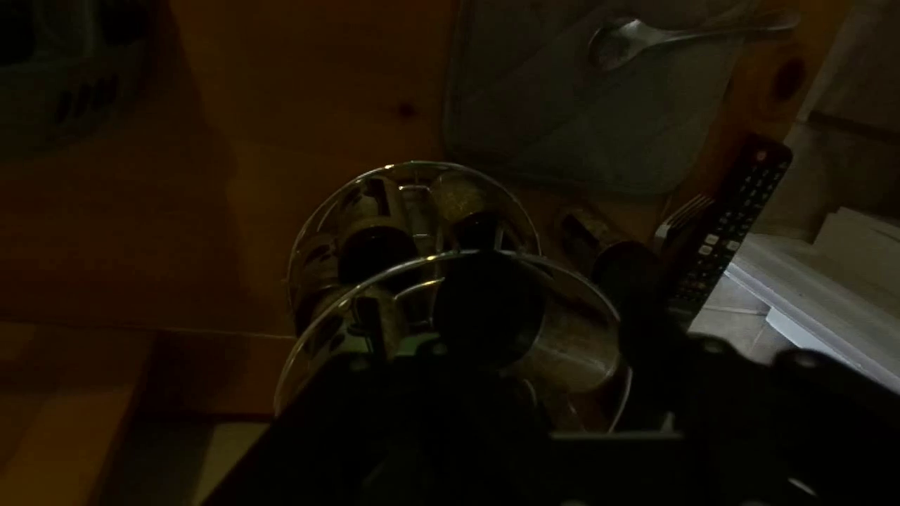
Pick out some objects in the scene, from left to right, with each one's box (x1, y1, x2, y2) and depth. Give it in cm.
metal spoon: [589, 10, 801, 71]; 33.9 cm
metal fork: [653, 194, 714, 254]; 43.2 cm
black remote control: [663, 135, 792, 326]; 39.6 cm

